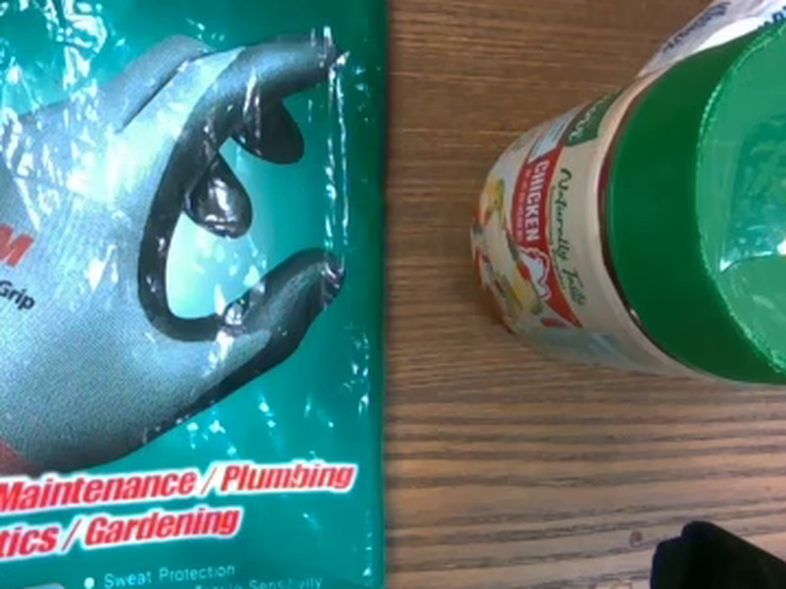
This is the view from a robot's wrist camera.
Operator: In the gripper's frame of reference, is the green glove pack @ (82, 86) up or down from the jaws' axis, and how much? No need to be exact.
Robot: 5 centimeters up.
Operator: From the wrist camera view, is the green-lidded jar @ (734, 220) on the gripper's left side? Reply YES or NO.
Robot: NO.
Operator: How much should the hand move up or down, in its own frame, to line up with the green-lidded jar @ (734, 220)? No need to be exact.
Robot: 3 centimeters up.
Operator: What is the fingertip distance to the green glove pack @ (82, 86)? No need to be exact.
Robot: 12 centimeters.
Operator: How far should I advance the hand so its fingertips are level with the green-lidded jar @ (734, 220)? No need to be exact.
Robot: 4 centimeters.
